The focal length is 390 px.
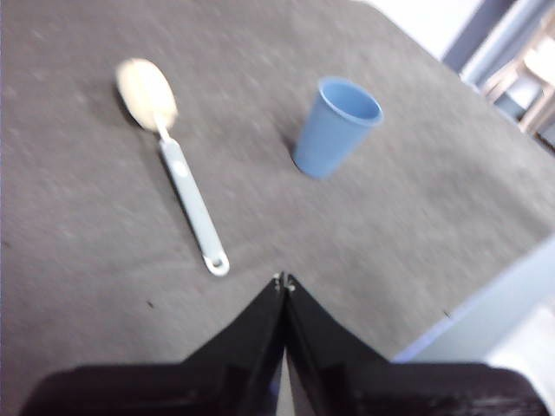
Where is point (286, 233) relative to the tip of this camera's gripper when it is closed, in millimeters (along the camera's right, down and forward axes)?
(3, 1, 301)

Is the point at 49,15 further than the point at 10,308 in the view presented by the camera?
Yes

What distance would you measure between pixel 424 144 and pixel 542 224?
9.27 inches

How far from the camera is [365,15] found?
101.8cm

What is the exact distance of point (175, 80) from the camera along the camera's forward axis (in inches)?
21.08

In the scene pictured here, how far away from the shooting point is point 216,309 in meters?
0.344

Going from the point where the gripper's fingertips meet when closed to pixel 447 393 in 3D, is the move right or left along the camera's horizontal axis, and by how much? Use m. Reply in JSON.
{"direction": "right", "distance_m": 0.022}

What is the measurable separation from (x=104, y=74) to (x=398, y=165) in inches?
16.92

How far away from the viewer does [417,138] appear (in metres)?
0.693

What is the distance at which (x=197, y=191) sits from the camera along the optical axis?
39.7cm

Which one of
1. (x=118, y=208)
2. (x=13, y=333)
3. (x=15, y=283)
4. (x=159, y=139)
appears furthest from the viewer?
(x=159, y=139)

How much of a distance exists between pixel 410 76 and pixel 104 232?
74.2cm

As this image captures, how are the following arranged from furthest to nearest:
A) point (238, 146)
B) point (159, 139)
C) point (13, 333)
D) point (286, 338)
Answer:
1. point (238, 146)
2. point (159, 139)
3. point (13, 333)
4. point (286, 338)

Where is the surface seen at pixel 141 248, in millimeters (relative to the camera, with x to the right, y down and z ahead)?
(-128, 36, 355)

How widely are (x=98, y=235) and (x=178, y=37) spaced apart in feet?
1.256

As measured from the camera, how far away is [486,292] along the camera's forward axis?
49.8cm

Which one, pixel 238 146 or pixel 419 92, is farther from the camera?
pixel 419 92

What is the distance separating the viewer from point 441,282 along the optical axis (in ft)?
1.571

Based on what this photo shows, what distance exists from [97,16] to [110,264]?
410 millimetres

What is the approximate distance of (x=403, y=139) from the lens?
0.672m

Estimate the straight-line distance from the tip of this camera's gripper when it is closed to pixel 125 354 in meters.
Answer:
0.216

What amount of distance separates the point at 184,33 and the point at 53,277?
0.452m

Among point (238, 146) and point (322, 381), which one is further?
point (238, 146)

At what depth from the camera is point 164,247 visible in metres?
0.364

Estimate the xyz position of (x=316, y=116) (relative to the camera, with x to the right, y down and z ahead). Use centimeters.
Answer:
(3.9, -10.9, 46.5)

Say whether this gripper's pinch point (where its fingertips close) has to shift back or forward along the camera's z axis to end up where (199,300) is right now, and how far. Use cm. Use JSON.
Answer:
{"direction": "forward", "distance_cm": 21.1}

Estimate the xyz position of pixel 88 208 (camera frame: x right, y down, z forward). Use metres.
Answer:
(-0.178, 0.000, 0.361)
